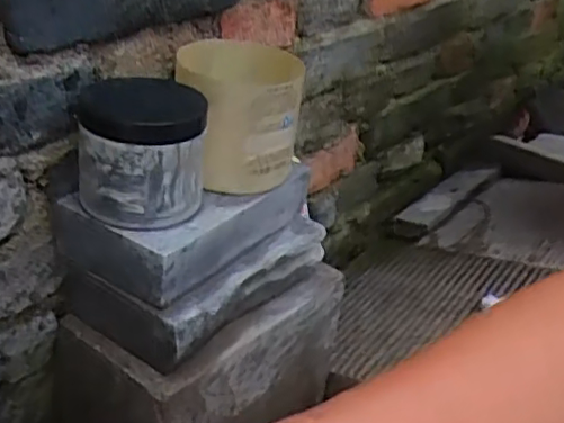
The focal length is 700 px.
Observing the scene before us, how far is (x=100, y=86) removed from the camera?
51.6 centimetres

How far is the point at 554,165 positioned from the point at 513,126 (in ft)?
0.513

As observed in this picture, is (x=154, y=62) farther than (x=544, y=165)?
No

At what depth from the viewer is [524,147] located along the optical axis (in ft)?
4.080

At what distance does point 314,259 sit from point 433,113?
0.514 meters

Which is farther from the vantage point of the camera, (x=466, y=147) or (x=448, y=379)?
(x=466, y=147)

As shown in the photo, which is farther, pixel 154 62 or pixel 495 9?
pixel 495 9

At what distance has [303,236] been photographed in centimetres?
61.3

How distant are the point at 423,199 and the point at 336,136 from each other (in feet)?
0.937

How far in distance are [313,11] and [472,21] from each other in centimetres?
42.5

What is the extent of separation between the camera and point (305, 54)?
738 millimetres

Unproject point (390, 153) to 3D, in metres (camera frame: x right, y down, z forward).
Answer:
(0.152, -0.082, 0.992)

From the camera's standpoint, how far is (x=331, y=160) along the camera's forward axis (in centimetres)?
85.2

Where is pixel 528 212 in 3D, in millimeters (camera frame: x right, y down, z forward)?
(363, 1, 1042)

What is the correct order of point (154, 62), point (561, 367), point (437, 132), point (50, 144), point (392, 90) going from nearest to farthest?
point (561, 367) < point (50, 144) < point (154, 62) < point (392, 90) < point (437, 132)

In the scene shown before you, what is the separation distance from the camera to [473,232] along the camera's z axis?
985 millimetres

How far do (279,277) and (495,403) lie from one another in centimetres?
31.6

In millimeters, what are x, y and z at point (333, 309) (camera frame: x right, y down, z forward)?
(48, 92, 658)

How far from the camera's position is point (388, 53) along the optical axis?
879 mm

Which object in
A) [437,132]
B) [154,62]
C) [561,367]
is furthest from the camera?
[437,132]

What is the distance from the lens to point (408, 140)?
102.2cm

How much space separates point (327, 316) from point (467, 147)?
2.076 feet

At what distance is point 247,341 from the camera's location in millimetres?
561
